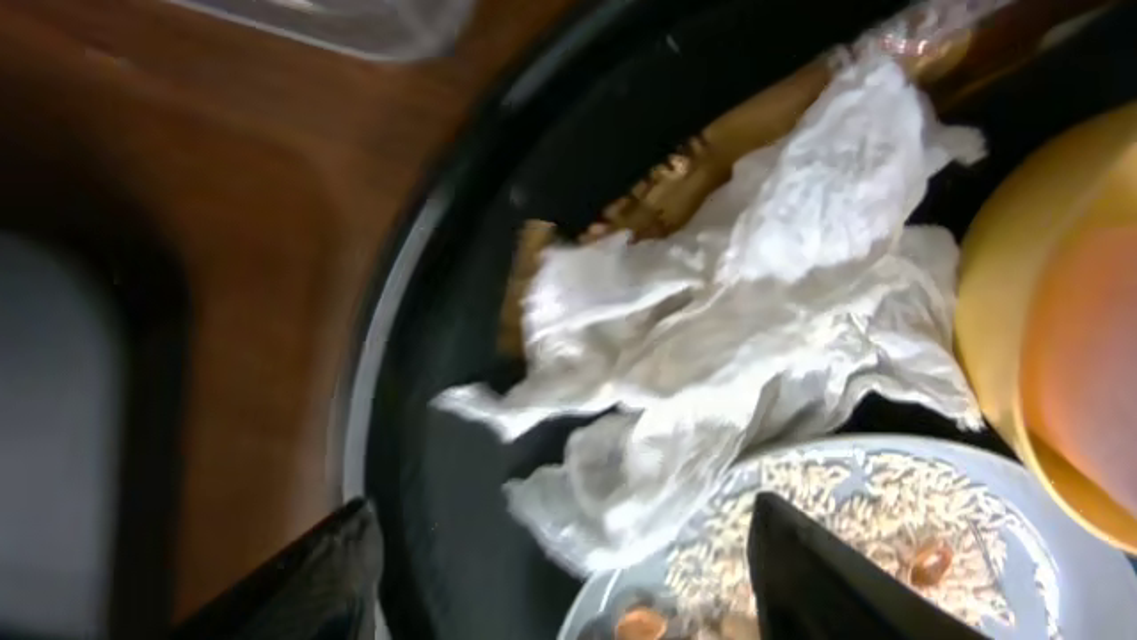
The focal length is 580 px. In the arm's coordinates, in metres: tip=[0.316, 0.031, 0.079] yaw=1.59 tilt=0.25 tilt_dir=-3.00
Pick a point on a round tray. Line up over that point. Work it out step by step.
Round tray: at (569, 144)
Where the gripper would land: (571, 425)
Gap right in the picture ≈ -0.003 m
Gap up in the picture ≈ 0.068 m
Picture right, in the arm's axes = (cos(yaw), sin(yaw)) = (cos(1.59), sin(1.59)) = (-0.019, 1.000)
Picture up, in the arm's axes = (-sin(yaw), cos(yaw)) = (-1.000, -0.019)
Move = gap right × picture right + gap up × picture up = -0.003 × (-0.019, 1.000) + 0.068 × (-1.000, -0.019) = (-0.068, -0.004) m
New position = tip + move = (0.316, 0.031) + (-0.068, -0.004) = (0.248, 0.027) m
Length of the move = √((-0.068)² + (-0.004)²) = 0.068 m
Lined up already (within 0.02 m)? 0.068 ≥ 0.02, so no
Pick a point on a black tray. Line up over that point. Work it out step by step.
Black tray: at (427, 532)
Where the gripper would land: (571, 425)
Gap right in the picture ≈ -0.049 m
Gap up in the picture ≈ -0.057 m
Picture right, in the arm's axes = (cos(yaw), sin(yaw)) = (cos(1.59), sin(1.59)) = (-0.019, 1.000)
Picture up, in the arm's axes = (-sin(yaw), cos(yaw)) = (-1.000, -0.019)
Move = gap right × picture right + gap up × picture up = -0.049 × (-0.019, 1.000) + (-0.057) × (-1.000, -0.019) = (0.058, -0.048) m
New position = tip + move = (0.316, 0.031) + (0.058, -0.048) = (0.374, -0.017) m
Length of the move = √(0.058² + (-0.048)²) = 0.075 m
Lined up already (within 0.02 m)? 0.075 ≥ 0.02, so no
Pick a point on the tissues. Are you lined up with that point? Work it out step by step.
Tissues: at (747, 338)
Where the gripper would land: (571, 425)
Gap right in the picture ≈ 0.040 m
Gap up in the picture ≈ 0.022 m
Picture right, in the arm's axes = (cos(yaw), sin(yaw)) = (cos(1.59), sin(1.59)) = (-0.019, 1.000)
Picture up, in the arm's axes = (-sin(yaw), cos(yaw)) = (-1.000, -0.019)
Move = gap right × picture right + gap up × picture up = 0.040 × (-0.019, 1.000) + 0.022 × (-1.000, -0.019) = (-0.023, 0.040) m
New position = tip + move = (0.316, 0.031) + (-0.023, 0.040) = (0.293, 0.071) m
Length of the move = √((-0.023)² + 0.040²) = 0.046 m
Lined up (within 0.02 m)? 0.046 ≥ 0.02, so no
